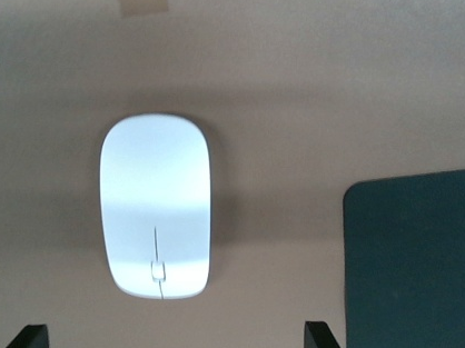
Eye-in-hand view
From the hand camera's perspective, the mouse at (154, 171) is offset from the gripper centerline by 5 centimetres up.
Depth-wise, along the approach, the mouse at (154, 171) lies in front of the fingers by 7 centimetres.
